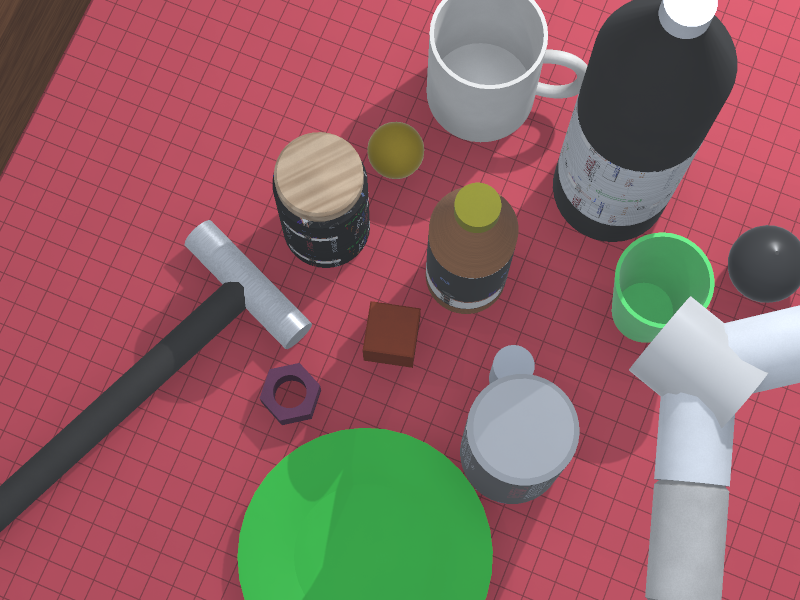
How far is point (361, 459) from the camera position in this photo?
3.417ft

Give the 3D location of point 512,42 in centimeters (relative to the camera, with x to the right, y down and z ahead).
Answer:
(8.6, -19.7, 111.2)

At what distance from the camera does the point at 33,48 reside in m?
1.396

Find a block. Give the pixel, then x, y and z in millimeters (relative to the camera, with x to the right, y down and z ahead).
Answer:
[391,334], at (-6, 25, 1039)

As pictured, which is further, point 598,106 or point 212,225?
point 212,225

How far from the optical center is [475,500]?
103.0cm

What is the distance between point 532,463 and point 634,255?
17.8cm

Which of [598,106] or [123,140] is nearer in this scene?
[598,106]

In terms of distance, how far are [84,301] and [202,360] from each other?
100 mm

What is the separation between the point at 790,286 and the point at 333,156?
0.342 metres

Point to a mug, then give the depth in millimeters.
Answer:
(491, 58), 1129 millimeters

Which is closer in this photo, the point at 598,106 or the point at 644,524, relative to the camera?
the point at 598,106

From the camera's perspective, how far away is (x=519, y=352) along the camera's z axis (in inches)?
40.35

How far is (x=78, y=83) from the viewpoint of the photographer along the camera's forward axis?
3.696 ft

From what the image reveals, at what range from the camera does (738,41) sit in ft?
3.732

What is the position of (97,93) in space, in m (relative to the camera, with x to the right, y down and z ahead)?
(-0.235, -0.160, 1.125)

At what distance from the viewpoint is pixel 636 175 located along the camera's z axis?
0.952 meters

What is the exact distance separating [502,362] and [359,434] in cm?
11.6

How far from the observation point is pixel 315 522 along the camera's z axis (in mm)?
1037
